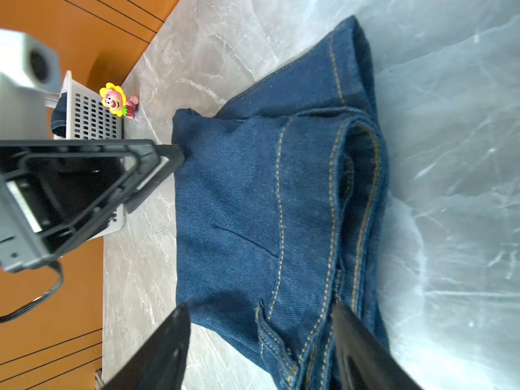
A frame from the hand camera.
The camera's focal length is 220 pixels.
**Lateral offset direction of the stitched hem at 277,202 relative to the TCP: left or right? Reply in plain English.**
For the stitched hem at 277,202, it's right.

**How far forward, along the gripper's axis, is the stitched hem at 277,202 from the tips of the jaws (m)? Roughly is fine. Reply in plain English.**
About 0.06 m.

